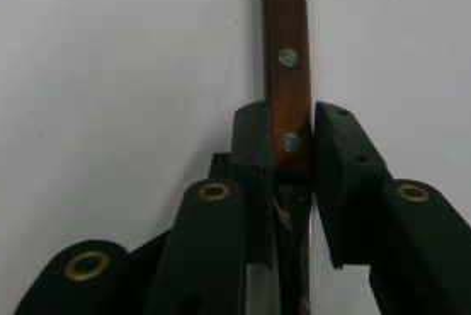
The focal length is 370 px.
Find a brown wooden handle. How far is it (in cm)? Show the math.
Location: (286, 74)
Endpoints: (264, 47), (307, 45)
Span in the image = sqrt((307 - 264)^2 + (47 - 45)^2) = 43 px
Physical span ≈ 1.1 cm
Depth = focal length * physical span / span in the image = 370 * 1.1 / 43 = 9.5 cm
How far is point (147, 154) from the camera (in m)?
0.111
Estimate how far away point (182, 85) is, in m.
0.120
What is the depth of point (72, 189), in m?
0.105
